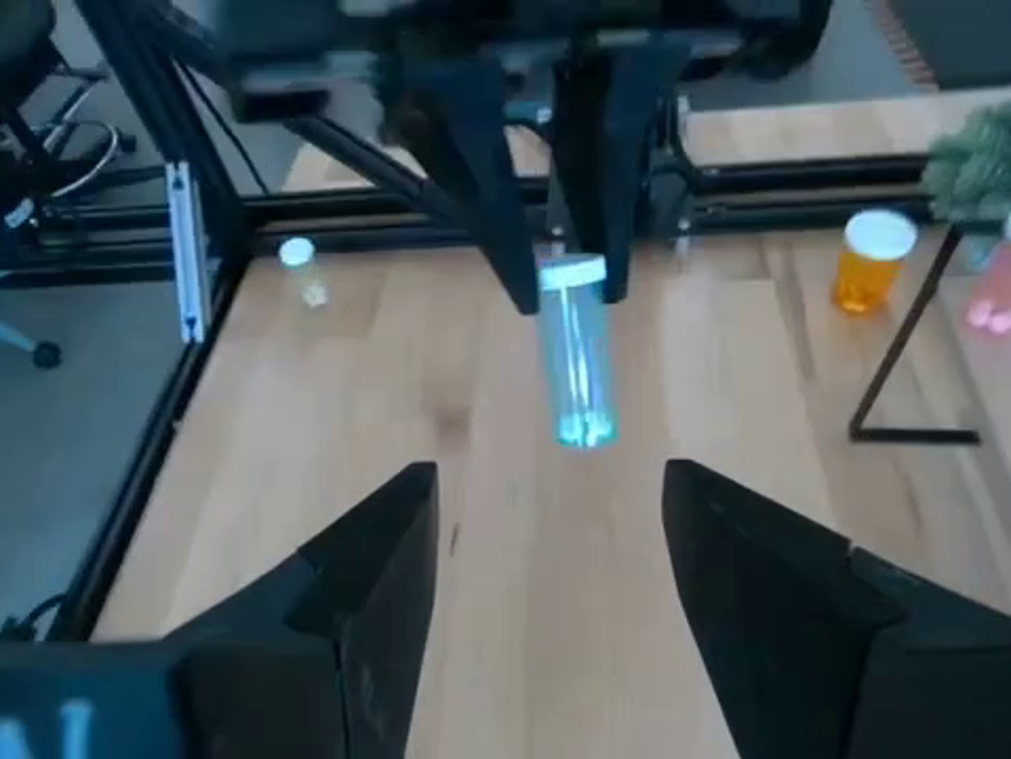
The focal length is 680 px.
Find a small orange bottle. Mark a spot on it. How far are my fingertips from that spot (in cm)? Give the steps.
Where the fingertips would meet: at (566, 491), depth ~ 10.9 cm
Small orange bottle: at (877, 232), depth ~ 48.0 cm
Forward = object depth - fingertip depth = 48.0 - 10.9 = 37.1 cm
Right of the fingertips ~ 25.8 cm
Down from the fingertips ~ -12.0 cm
Straight-line distance = sqrt(forward**2 + right**2 + down**2) = sqrt(37.1**2 + 25.8**2 + (-12.0)**2) = 46.8 cm
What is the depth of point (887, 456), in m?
0.442
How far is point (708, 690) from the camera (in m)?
0.366
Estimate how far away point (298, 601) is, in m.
0.062
